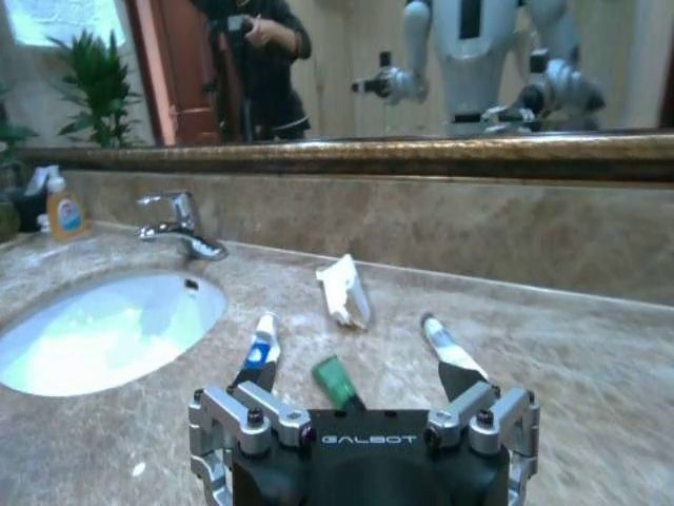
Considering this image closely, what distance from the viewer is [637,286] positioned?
1.578ft

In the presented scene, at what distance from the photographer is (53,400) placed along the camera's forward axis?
0.44 meters

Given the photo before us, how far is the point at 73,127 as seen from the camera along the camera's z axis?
3.960 ft

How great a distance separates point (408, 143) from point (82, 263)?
81.3 cm

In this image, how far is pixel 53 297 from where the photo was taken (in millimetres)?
714

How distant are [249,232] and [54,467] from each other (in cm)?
49.9

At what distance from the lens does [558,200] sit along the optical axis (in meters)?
0.50

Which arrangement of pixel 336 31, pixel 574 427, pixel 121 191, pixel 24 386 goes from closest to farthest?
1. pixel 574 427
2. pixel 24 386
3. pixel 121 191
4. pixel 336 31

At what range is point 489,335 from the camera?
464mm

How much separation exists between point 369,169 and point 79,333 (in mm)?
588

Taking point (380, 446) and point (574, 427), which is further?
point (574, 427)

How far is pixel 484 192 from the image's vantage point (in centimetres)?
54.3

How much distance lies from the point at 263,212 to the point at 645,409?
667 mm

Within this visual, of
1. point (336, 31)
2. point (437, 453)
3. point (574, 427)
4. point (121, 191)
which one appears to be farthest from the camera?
point (336, 31)

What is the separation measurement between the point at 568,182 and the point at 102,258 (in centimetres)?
99.4

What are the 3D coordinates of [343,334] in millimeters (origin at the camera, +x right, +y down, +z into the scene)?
(6, 82, 499)

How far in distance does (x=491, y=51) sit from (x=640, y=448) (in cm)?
113.3

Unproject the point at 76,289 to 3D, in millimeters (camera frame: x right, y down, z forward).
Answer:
(-577, 50, 745)

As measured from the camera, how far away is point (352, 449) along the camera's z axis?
12.0cm

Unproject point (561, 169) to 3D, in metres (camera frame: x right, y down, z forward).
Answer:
(0.315, -0.095, 0.484)

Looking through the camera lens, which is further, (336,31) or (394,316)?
(336,31)

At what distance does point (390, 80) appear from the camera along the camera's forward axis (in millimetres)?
1231

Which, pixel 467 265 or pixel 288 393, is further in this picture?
pixel 467 265
